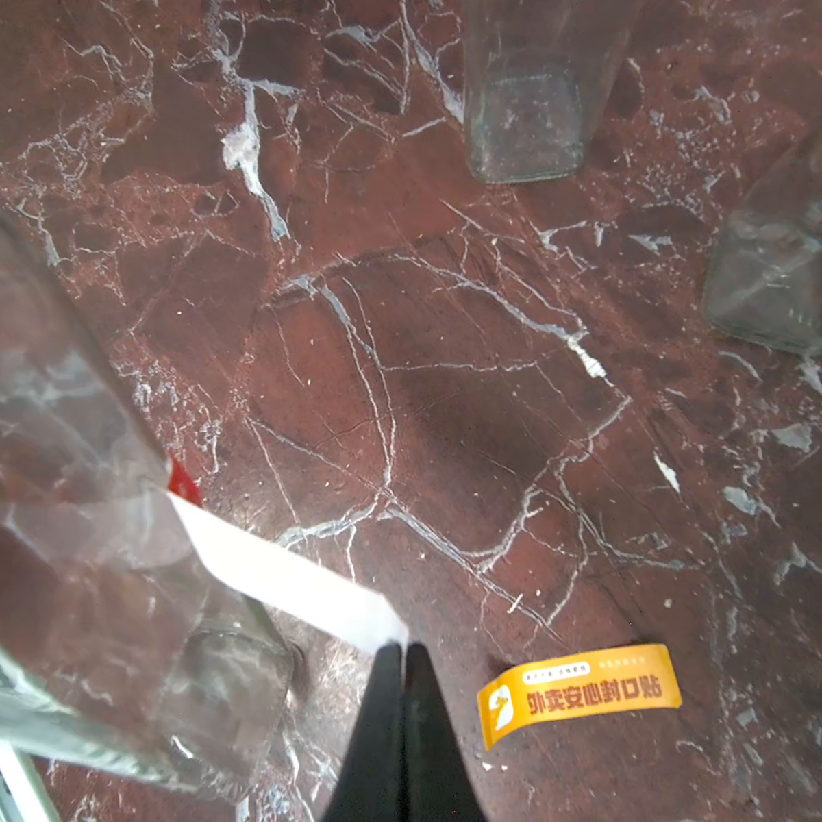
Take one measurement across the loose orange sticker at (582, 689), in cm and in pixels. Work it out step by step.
Real size ~ 7.6 cm
Endpoints: (479, 713), (674, 669)
Apparent size = sqrt((674 - 479)**2 + (713 - 669)**2) = 200 px
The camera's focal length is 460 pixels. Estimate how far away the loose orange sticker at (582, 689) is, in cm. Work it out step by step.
Distance = focal length * real size / apparent size = 460 * 7.6 / 200 = 17.5 cm
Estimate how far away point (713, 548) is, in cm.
18.3
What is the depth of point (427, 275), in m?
0.22
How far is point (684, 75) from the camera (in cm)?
21.1
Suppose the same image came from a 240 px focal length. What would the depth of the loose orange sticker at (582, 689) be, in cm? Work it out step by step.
Distance = focal length * real size / apparent size = 240 * 7.6 / 200 = 9.1 cm
